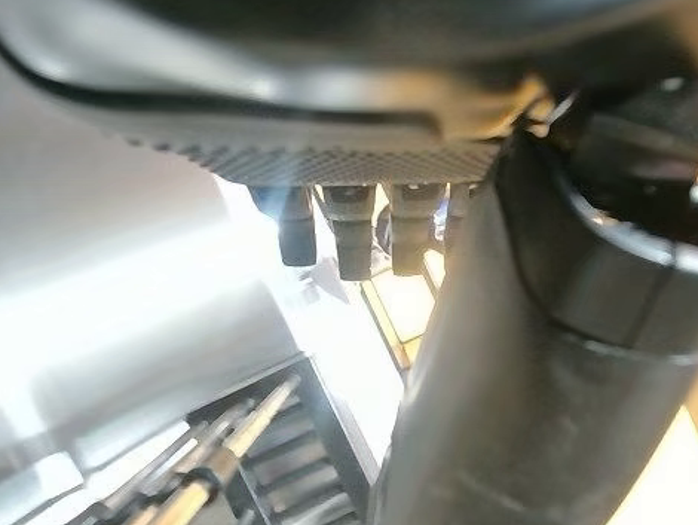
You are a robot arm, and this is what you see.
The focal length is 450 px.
Input: how far between point (547, 265) and point (440, 176)
Report lengths in mm. Number only.
Output: 40
Input: Find the distance between point (440, 176) and the camera. Report lengths in mm. Number only.
Output: 87
Input: Judging by depth only, is point (547, 265) nearer to the viewer than point (290, 145)? (yes/no)
Output: Yes
